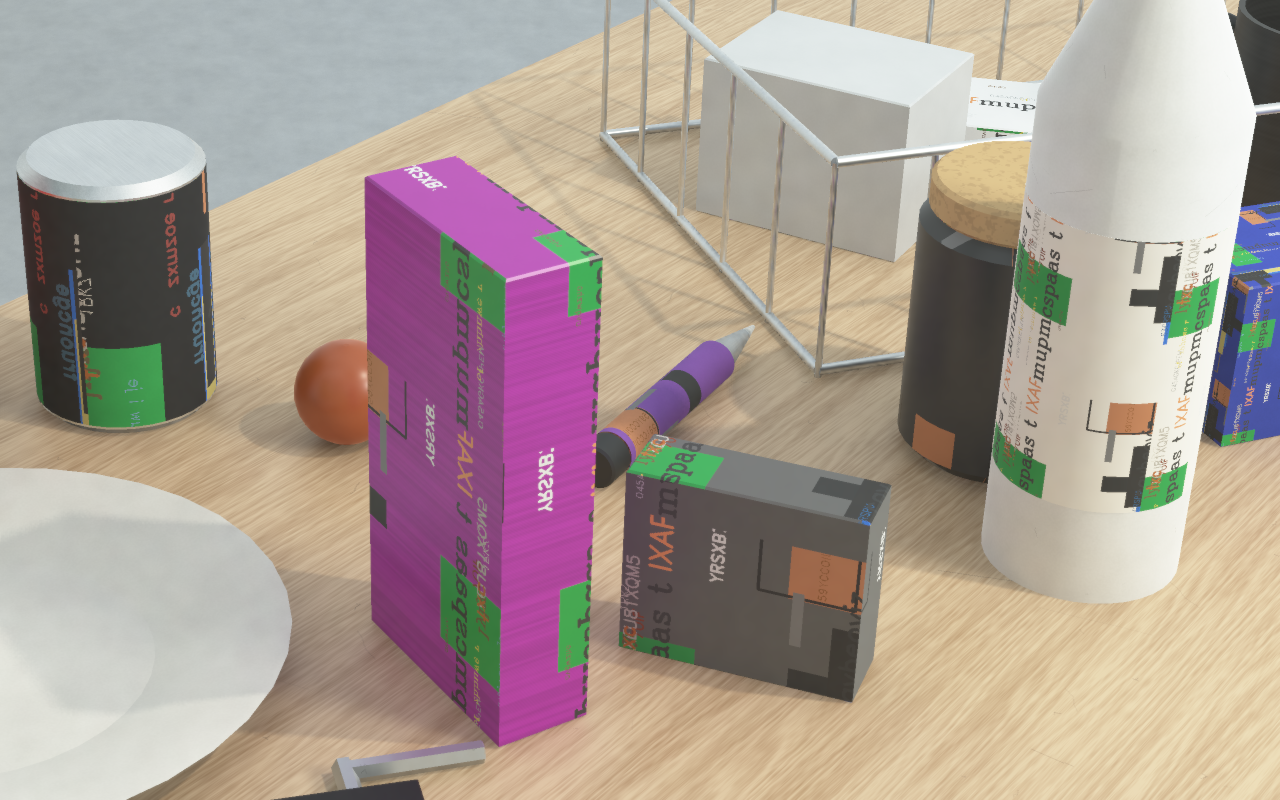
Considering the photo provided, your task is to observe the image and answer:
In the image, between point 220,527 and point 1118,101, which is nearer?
point 1118,101

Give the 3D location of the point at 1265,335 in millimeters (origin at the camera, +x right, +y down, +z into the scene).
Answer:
(256, -26, 1008)

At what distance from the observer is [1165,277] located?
2.809ft

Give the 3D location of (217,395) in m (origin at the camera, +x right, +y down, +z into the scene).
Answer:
(-0.177, -0.002, 1.034)

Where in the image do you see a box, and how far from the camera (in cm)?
[482, 442], 78.4 cm

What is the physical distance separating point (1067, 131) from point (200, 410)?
1.266 feet

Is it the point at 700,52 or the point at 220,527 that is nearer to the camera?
the point at 220,527

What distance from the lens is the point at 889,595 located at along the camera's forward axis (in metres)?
0.922

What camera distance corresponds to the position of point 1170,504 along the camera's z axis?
0.911 metres

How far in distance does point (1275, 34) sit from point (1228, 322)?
0.215 meters

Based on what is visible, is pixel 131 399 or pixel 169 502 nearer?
pixel 169 502

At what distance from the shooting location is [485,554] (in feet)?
2.632

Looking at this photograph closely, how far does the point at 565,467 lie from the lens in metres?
0.792

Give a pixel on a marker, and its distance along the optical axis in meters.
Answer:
(665,404), 1.008 meters

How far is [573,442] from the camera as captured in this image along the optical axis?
0.789m

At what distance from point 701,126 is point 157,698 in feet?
1.530

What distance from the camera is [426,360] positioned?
0.803 meters

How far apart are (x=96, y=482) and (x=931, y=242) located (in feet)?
1.101

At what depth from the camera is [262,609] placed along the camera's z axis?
871 mm
